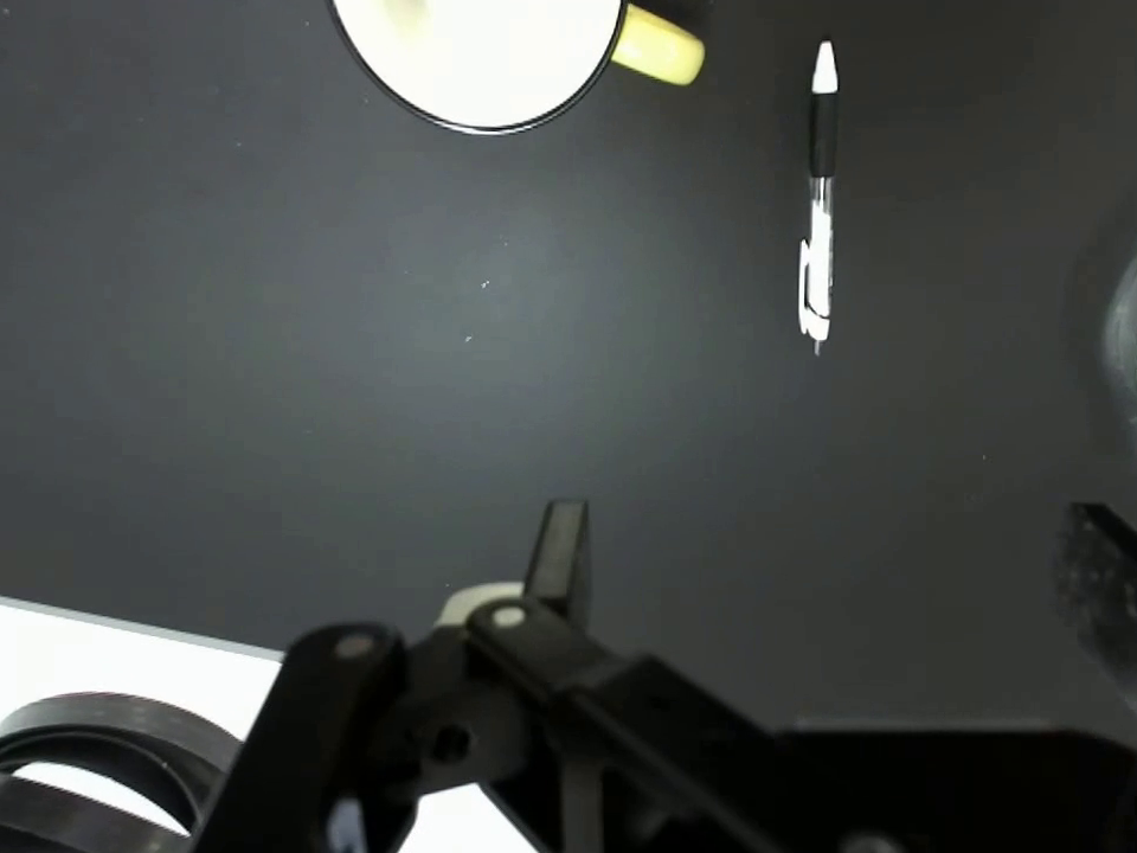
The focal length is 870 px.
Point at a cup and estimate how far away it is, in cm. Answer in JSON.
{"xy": [489, 63], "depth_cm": 28.1}
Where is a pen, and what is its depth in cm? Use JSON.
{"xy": [816, 250], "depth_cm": 39.7}
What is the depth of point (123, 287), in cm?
39.8
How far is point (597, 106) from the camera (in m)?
0.370
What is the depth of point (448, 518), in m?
0.464
